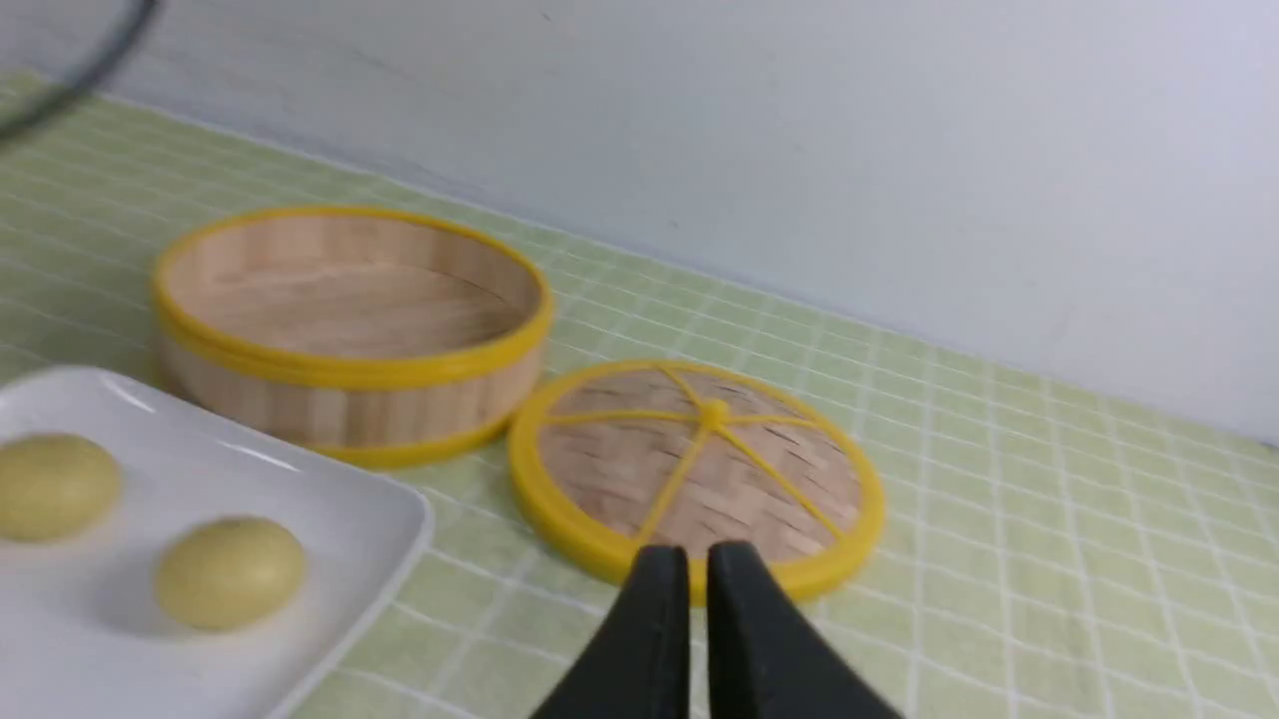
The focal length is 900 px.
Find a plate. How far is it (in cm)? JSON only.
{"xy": [330, 510], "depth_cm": 43.8}
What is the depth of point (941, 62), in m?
0.676
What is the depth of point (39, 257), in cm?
62.7
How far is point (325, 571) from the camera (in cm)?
40.8
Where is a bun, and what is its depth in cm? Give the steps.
Location: (54, 484)
Edge pixels: (61, 433), (61, 538)
Size in the image = 538 - 433 = 105 px
Actual size: about 4.6 cm
Distance = focal length * actual size / size in the image = 900 * 4.6 / 105 = 39.4 cm
